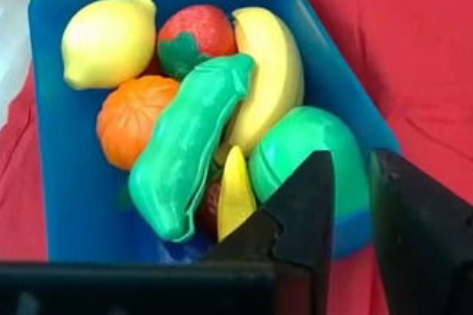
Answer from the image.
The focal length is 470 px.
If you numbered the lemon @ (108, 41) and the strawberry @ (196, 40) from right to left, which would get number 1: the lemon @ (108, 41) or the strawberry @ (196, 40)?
the strawberry
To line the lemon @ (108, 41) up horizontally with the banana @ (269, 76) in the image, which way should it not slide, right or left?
left
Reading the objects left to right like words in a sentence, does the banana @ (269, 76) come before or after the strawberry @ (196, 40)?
after
